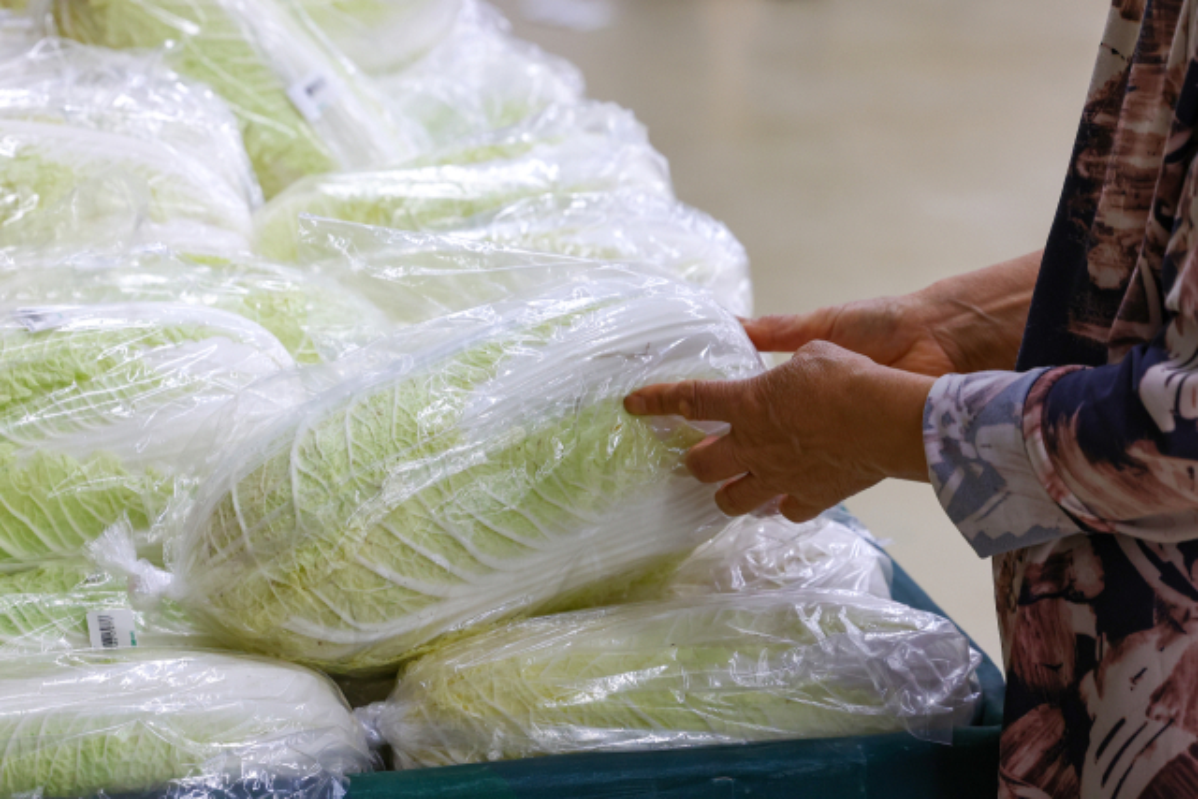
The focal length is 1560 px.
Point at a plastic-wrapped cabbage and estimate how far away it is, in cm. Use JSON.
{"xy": [680, 676], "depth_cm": 82.8}
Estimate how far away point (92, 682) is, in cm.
79.7
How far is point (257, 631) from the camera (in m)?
0.819
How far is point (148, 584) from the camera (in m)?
0.830
